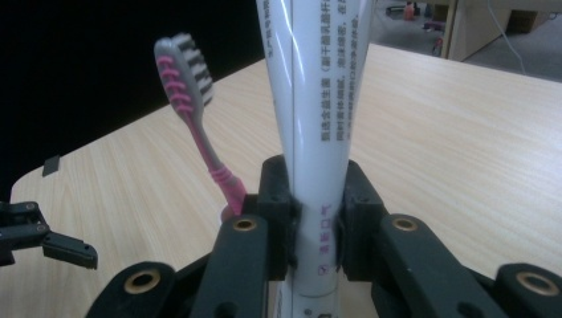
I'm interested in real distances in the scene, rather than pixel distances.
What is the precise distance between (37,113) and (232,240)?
0.554m

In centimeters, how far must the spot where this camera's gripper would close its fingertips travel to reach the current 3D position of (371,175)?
19.0

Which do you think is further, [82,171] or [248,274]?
[82,171]

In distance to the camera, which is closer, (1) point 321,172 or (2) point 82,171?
(1) point 321,172

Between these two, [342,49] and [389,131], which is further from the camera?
[389,131]

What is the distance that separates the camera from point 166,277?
0.190 ft

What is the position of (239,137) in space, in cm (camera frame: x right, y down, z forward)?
(-5.4, -2.8, 37.9)

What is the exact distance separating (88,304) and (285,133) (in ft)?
0.877

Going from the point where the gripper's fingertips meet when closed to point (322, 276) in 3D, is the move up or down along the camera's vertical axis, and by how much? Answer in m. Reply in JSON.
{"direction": "down", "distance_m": 0.029}

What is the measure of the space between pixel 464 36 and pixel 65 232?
189.2 cm

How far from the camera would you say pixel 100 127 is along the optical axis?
517 millimetres

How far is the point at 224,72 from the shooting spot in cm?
61.1

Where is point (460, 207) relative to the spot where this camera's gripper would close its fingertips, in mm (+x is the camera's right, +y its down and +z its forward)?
(141, 34, 126)

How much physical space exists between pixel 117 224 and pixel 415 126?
0.345 m

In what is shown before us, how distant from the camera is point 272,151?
1.122 feet

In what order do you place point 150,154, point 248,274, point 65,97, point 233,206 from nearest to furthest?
1. point 248,274
2. point 233,206
3. point 150,154
4. point 65,97

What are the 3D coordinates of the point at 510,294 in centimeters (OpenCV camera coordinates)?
(4.3, 2.5, 5.3)

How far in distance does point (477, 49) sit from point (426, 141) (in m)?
1.772

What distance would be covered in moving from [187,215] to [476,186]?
272mm

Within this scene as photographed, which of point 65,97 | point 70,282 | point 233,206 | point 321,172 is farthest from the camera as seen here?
point 65,97

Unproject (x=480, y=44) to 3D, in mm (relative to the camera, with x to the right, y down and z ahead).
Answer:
(1148, -658, 1642)

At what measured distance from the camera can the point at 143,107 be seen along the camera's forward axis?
21.51 inches

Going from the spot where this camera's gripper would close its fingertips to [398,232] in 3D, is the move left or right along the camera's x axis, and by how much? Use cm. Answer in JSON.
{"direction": "right", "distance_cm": 1.8}

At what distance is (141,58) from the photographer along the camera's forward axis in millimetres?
511

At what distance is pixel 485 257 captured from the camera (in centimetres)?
20.4

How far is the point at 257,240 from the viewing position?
63 millimetres

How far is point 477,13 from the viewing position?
1.514m
